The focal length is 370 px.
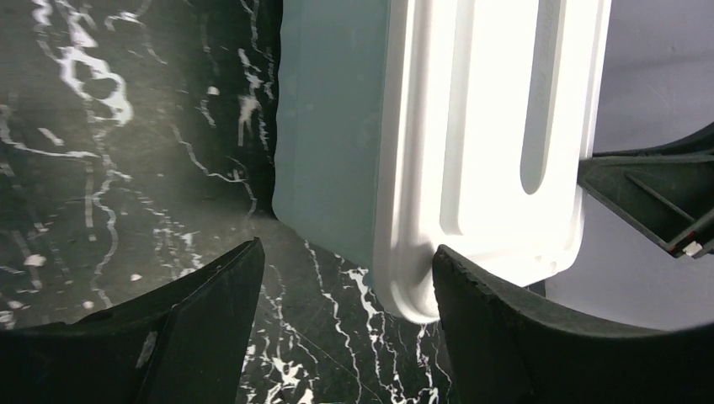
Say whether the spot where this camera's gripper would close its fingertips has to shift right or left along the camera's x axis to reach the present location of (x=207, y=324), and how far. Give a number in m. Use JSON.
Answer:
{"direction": "left", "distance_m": 0.035}

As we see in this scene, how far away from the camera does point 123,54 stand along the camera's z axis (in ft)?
0.66

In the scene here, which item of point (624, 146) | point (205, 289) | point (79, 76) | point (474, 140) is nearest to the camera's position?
point (205, 289)

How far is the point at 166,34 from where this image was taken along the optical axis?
21.4 cm

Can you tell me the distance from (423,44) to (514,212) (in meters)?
0.11

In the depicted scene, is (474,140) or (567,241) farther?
(567,241)

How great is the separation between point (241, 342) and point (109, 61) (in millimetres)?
174

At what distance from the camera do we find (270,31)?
256 mm

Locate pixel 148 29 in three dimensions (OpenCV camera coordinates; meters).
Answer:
(-0.116, -0.101, 0.208)

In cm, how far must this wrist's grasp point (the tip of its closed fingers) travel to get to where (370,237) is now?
1.9

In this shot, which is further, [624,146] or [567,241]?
[624,146]

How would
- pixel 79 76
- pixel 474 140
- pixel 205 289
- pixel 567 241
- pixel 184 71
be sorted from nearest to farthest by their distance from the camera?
pixel 205 289
pixel 474 140
pixel 79 76
pixel 184 71
pixel 567 241

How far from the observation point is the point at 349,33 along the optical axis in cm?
18.0

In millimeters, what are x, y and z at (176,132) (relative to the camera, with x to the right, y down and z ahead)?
(-108, -45, 224)

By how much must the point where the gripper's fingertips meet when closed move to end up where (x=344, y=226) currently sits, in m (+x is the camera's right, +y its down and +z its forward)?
(0.000, -0.007, 0.033)

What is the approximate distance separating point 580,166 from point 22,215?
339 mm

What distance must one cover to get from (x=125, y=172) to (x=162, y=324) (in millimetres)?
170

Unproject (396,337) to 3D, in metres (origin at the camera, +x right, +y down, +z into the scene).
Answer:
(0.049, 0.142, 0.391)

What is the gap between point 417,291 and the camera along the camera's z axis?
152mm

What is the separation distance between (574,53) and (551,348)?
0.23 m

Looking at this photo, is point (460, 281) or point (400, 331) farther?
point (400, 331)

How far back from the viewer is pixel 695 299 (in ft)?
1.73

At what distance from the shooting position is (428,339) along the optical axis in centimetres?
43.2

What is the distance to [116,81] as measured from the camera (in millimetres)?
200

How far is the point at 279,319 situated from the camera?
29.1 centimetres

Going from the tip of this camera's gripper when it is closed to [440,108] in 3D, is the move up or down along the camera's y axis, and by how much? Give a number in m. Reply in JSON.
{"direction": "up", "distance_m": 0.057}

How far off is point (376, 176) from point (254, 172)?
13.0 cm
